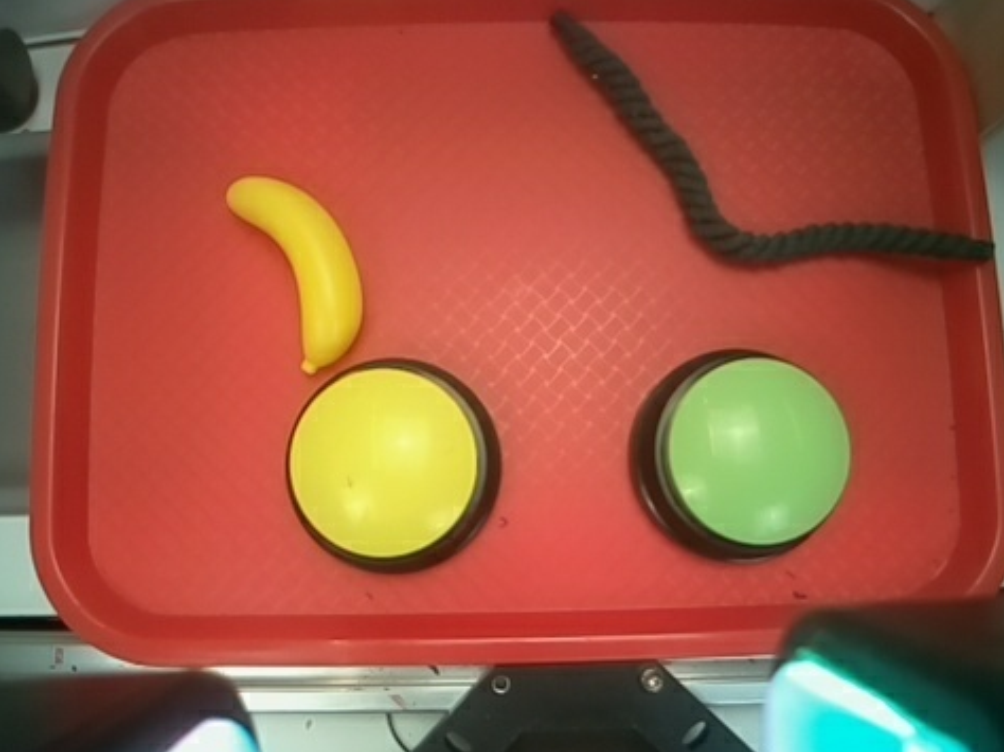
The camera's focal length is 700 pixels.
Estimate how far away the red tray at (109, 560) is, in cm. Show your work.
Actual size ≈ 43.1 cm
Edge pixels: (39, 329), (996, 301)
Size in pixels = √((996 − 39)² + (329 − 301)²) = 957 px
Depth = focal length × actual size ÷ size in pixels = 700 × 43.1 ÷ 957 = 31.5 cm
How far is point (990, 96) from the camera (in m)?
0.31
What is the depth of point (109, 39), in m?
0.32
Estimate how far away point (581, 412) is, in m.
0.31
